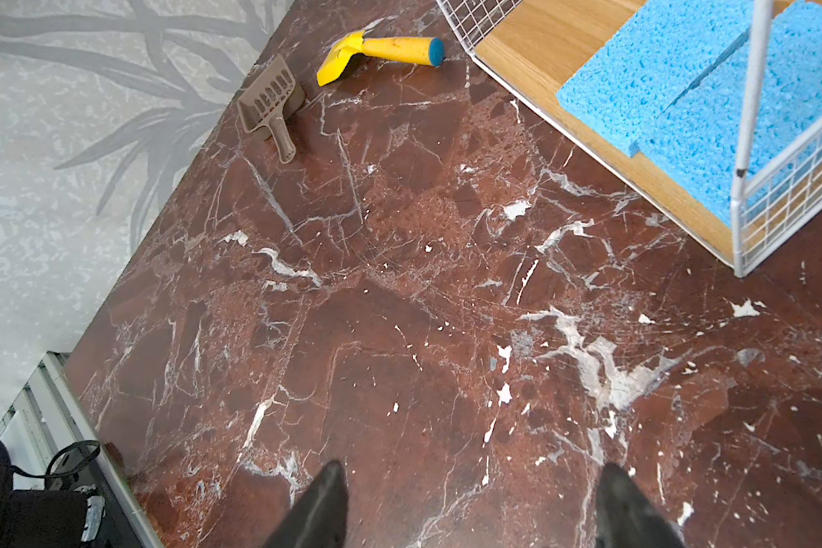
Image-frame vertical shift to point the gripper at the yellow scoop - up
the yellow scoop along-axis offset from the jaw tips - 42.7 cm
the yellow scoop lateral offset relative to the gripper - 5.6 cm to the left
